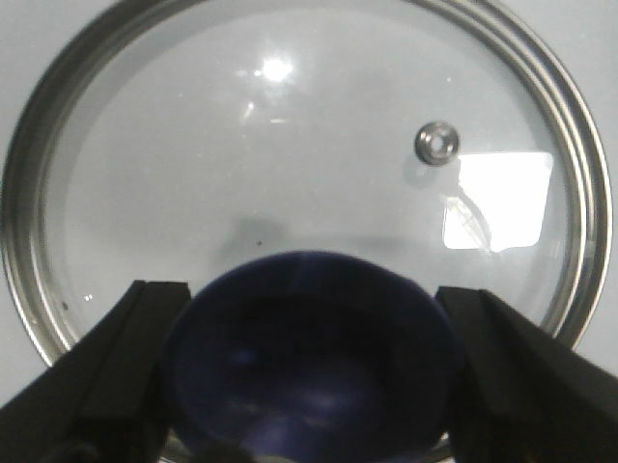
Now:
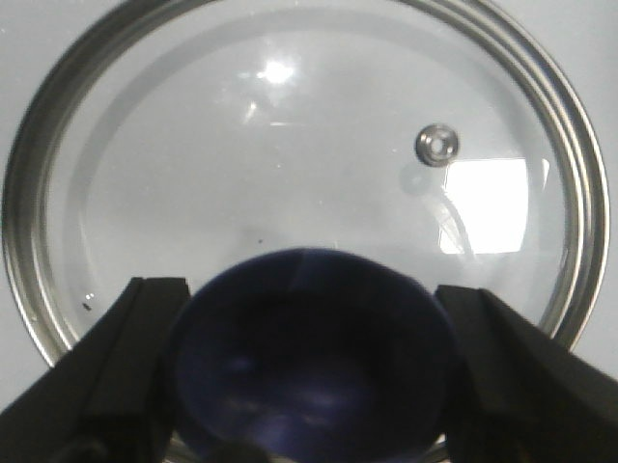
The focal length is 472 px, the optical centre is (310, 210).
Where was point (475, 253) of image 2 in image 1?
[478, 249]
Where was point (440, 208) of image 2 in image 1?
[444, 206]
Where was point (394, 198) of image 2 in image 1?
[396, 195]
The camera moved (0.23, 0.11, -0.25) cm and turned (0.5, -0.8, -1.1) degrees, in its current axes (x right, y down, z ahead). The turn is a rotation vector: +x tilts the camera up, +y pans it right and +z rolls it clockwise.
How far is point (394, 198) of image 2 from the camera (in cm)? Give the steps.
Match in image 1: (396, 195)
Lens distortion: small
With the camera's turn undone = (396, 195) rotated by (-0.5, 0.8, 1.1) degrees = (403, 201)
Shift in x = 403 − 394 = 9 px, too small to triangulate
Depth by eye ≈ 15.7 cm
